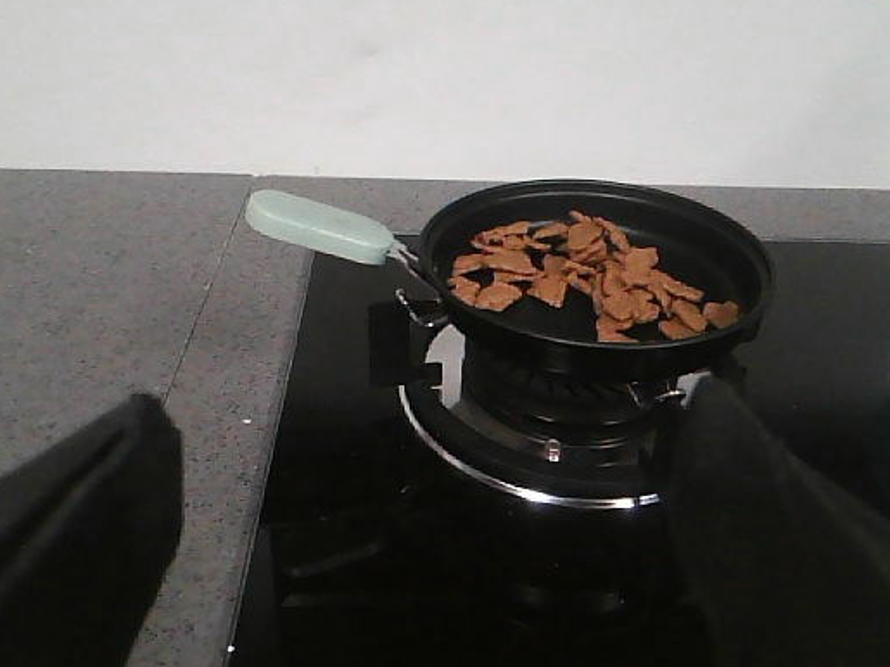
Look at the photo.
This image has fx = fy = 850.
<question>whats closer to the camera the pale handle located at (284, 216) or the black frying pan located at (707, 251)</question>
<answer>The pale handle</answer>
